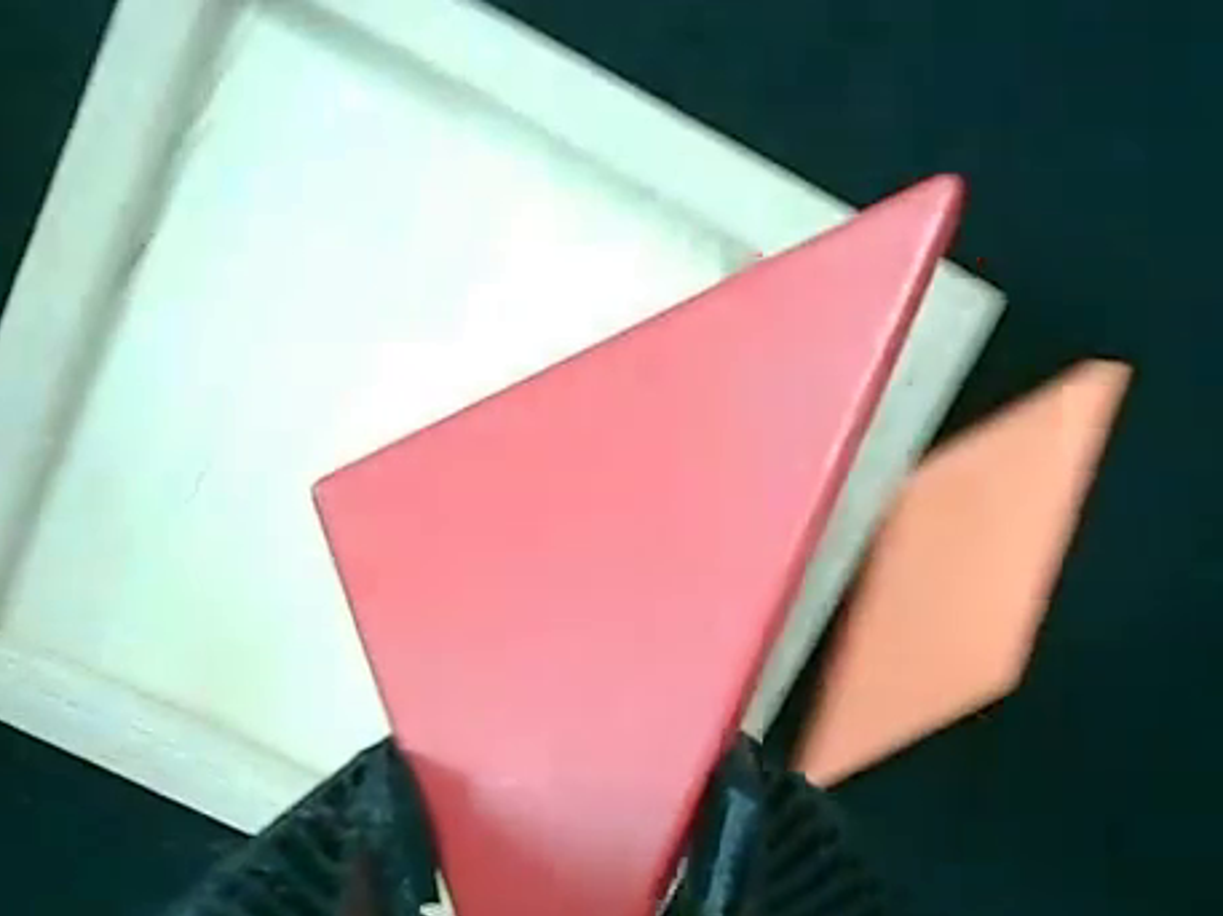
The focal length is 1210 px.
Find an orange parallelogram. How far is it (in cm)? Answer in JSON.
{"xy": [970, 577], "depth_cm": 18.2}
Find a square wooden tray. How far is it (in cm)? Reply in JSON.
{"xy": [57, 687], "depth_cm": 18.4}
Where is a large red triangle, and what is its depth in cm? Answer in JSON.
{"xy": [619, 628], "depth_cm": 12.0}
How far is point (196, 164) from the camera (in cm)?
17.0
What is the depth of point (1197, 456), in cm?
18.4
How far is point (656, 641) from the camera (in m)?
0.119
